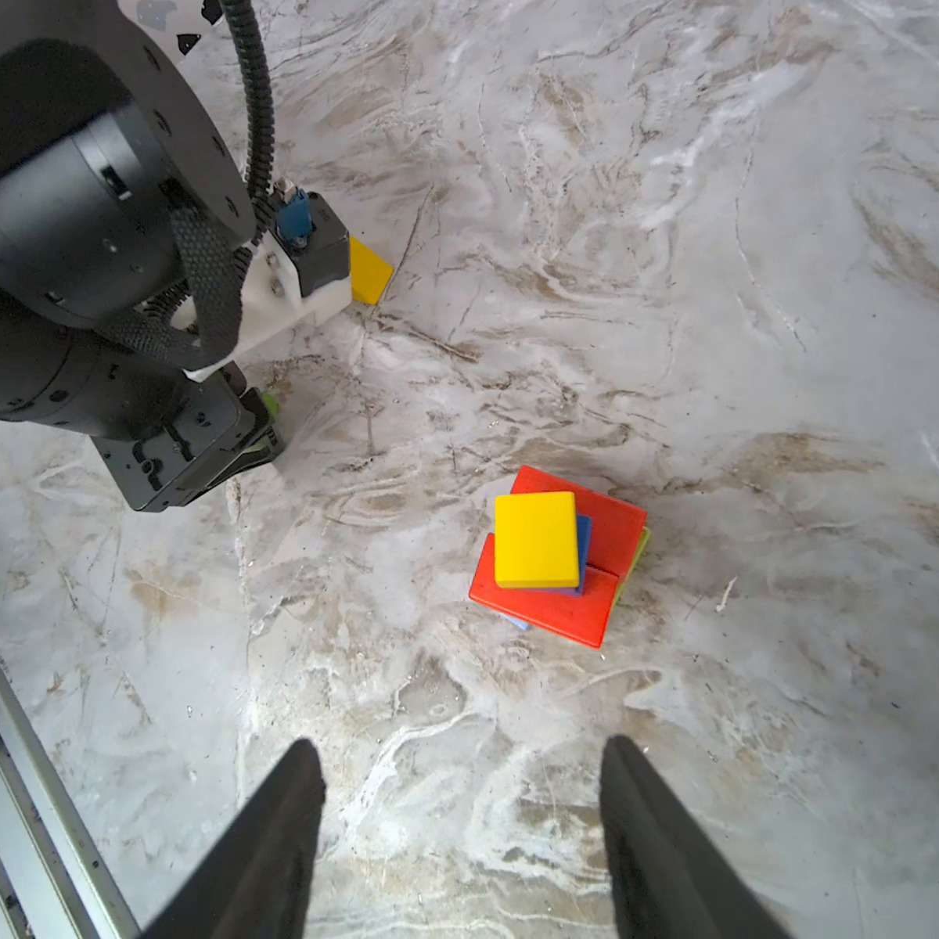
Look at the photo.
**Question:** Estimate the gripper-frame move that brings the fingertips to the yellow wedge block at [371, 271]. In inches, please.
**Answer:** Left by 2.2 in / up by 1.5 in / forward by 12.1 in.

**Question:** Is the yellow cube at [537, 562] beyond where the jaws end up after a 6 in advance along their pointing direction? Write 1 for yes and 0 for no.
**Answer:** 0

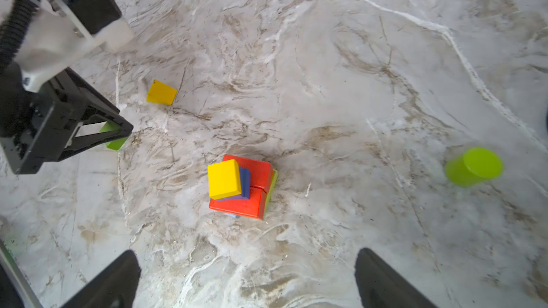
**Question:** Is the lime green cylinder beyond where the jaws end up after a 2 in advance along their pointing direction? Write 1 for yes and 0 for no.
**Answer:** 1

